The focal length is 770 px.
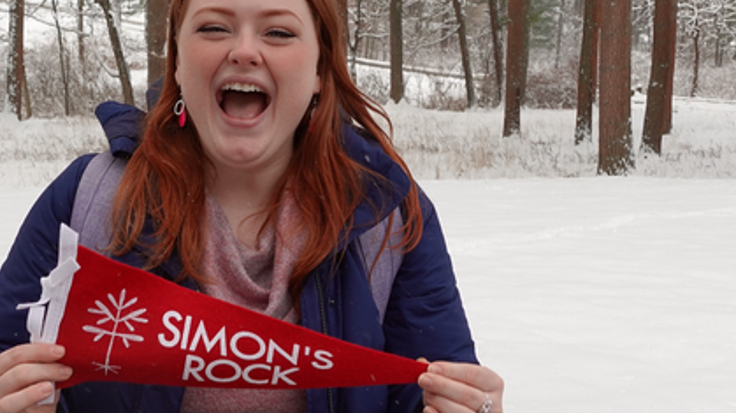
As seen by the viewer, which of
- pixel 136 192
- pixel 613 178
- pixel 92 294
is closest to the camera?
pixel 92 294

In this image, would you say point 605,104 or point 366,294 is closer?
point 366,294

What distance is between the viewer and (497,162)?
1504 centimetres

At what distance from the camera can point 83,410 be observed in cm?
135

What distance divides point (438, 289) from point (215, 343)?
52cm

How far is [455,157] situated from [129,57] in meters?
29.6

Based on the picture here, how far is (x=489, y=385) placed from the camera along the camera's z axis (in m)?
1.35

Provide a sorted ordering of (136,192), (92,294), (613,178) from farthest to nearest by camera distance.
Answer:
(613,178) > (136,192) > (92,294)

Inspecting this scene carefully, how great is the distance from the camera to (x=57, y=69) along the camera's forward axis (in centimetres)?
2904

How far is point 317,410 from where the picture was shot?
1.38 m

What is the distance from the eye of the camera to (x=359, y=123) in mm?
1758

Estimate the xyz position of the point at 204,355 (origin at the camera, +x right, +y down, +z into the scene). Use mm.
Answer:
(-269, 247, 1234)

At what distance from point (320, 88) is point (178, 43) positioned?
1.05ft

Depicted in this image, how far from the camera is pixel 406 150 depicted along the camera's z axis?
50.7ft

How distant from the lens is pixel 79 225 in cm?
141

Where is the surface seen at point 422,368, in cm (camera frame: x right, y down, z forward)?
(9, 28, 131)

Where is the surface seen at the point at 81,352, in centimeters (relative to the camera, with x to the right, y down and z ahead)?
(-46, 23, 117)

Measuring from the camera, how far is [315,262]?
144 cm

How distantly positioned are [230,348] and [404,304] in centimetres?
43

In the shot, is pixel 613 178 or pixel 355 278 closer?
pixel 355 278

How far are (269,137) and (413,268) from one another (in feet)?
1.27

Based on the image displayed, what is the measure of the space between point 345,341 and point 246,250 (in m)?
0.32

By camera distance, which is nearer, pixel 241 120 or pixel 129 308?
pixel 129 308
